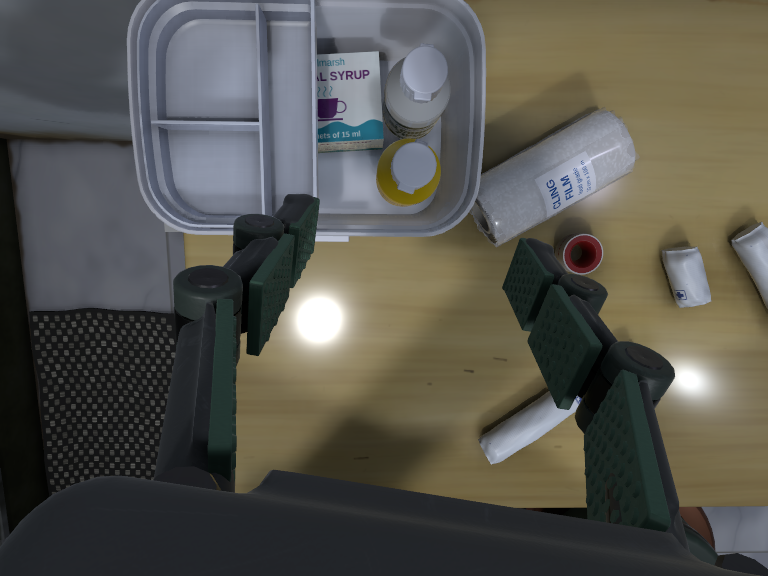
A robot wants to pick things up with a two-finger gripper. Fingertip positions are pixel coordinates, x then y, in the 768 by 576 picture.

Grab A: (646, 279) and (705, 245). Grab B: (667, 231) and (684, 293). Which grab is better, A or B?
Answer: A

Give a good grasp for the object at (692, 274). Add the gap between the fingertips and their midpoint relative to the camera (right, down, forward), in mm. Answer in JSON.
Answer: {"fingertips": [[643, 305], [713, 244]], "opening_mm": 75, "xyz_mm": [249, -11, 375]}

